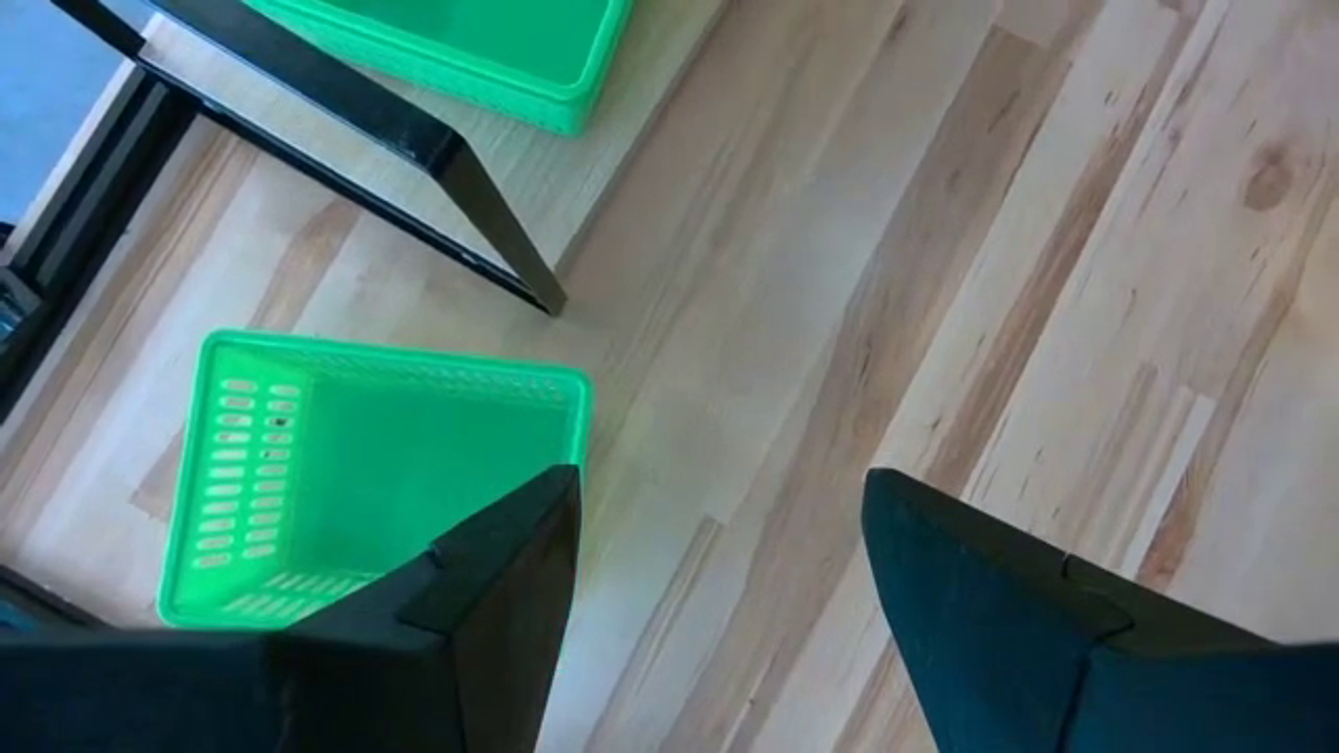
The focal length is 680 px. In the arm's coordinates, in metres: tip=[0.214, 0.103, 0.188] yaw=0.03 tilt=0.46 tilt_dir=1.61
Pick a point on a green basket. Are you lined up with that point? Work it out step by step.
Green basket: at (360, 442)
Spot straight below the gripper: (699, 473)
Gap right in the image ≈ -0.157 m
Gap up in the image ≈ 0.015 m
Image right, in the arm's axes = (cos(yaw), sin(yaw)) = (cos(0.03), sin(0.03)) = (1.000, 0.030)
Image up, in the arm's axes = (-sin(yaw), cos(yaw)) = (-0.030, 1.000)
Move = gap right * image right + gap up * image up = -0.157 * (1.000, 0.030) + 0.015 * (-0.030, 1.000) = (-0.157, 0.010) m
New position = tip + move = (0.214, 0.103) + (-0.157, 0.010) = (0.057, 0.113) m
Length of the move = sqrt((-0.157)^2 + 0.010^2) = 0.157 m
Lined up (within 0.02 m)? 0.157 >= 0.02, so no
